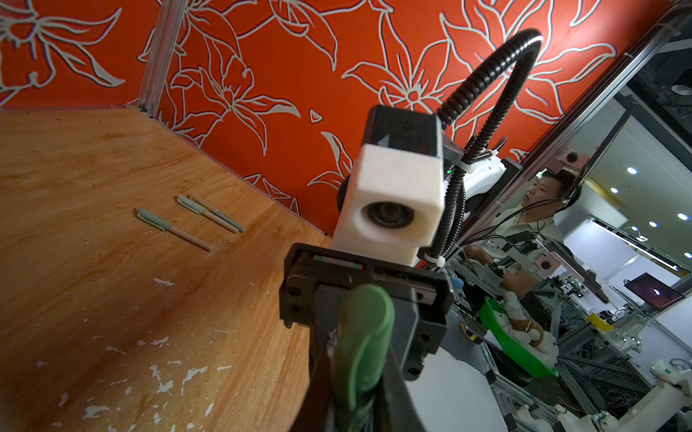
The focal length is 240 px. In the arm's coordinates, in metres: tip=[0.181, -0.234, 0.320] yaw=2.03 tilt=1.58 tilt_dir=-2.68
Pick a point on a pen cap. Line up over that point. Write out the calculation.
Pen cap: at (365, 337)
Spot straight below the gripper: below the image
Error right in the image ~ -0.011 m
Error up in the image ~ -0.017 m, after correcting for the viewing angle (in raw pixels, the point is above the landing spot)
Image right, in the arm's axes = (cos(yaw), sin(yaw)) = (cos(2.03), sin(2.03)) = (-0.443, 0.896)
Image up, in the arm's axes = (-sin(yaw), cos(yaw)) = (-0.896, -0.443)
Move = error right * image right + error up * image up = -0.011 * (-0.443, 0.896) + (-0.017) * (-0.896, -0.443) = (0.020, -0.002) m
New position = tip + move = (0.181, -0.234) + (0.020, -0.002) = (0.201, -0.236) m
Distance to move = sqrt(0.020**2 + (-0.002)**2) = 0.02010 m
Already lined up (within 0.02 m)? 0.02010 >= 0.02, so no
